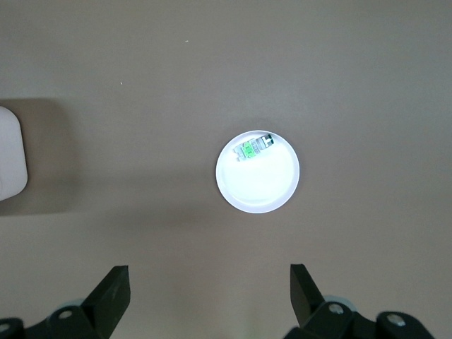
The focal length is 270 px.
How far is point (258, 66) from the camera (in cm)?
58.8
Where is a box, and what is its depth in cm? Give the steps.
Pixel: (10, 151)
Edge pixels: (14, 114), (14, 195)
Span in the image = 195 - 114 = 81 px
Actual span: about 17.3 cm
Depth = focal length * actual span / span in the image = 270 * 17.3 / 81 = 57.7 cm
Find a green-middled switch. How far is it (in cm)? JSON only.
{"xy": [253, 148], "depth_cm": 58.2}
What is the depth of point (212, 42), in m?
0.580
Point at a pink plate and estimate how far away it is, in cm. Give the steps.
Pixel: (261, 186)
Edge pixels: (228, 201), (288, 142)
Span in the image = sqrt((288 - 228)^2 + (201 - 142)^2) = 84 px
Actual span: about 18.7 cm
Depth = focal length * actual span / span in the image = 270 * 18.7 / 84 = 60.1 cm
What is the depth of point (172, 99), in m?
0.594
